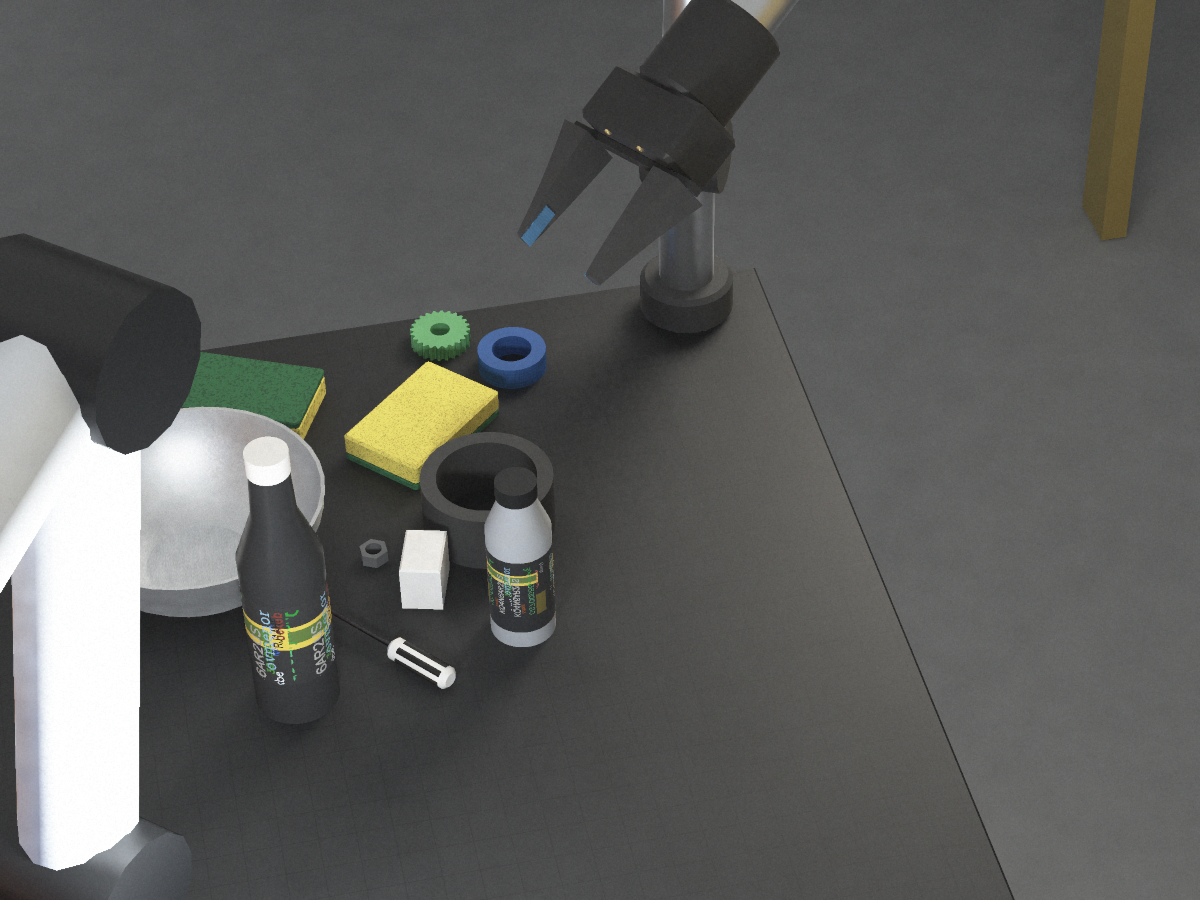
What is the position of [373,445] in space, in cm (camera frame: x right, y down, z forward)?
(-17.5, -0.3, 219.6)

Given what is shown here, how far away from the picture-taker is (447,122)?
4167 mm

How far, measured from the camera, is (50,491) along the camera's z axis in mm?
1462

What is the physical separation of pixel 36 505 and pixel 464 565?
702 millimetres

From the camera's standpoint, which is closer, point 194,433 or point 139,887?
point 139,887

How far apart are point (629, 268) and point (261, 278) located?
1.653 feet

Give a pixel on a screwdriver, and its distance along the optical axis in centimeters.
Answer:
[412, 658], 203.5 centimeters

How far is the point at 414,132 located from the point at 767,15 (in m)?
2.330

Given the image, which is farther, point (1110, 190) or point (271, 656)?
point (1110, 190)

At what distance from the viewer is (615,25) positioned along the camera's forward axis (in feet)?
14.269

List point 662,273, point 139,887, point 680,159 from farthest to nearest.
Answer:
point 662,273 > point 680,159 > point 139,887

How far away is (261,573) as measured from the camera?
1.919 m

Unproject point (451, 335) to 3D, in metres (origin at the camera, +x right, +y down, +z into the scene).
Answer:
(-0.120, -0.093, 2.311)

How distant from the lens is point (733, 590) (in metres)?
2.103

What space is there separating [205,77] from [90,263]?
281.2 cm

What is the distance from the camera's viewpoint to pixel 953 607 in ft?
11.144

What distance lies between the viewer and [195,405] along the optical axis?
7.332 ft

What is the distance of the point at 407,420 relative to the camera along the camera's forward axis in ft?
7.272
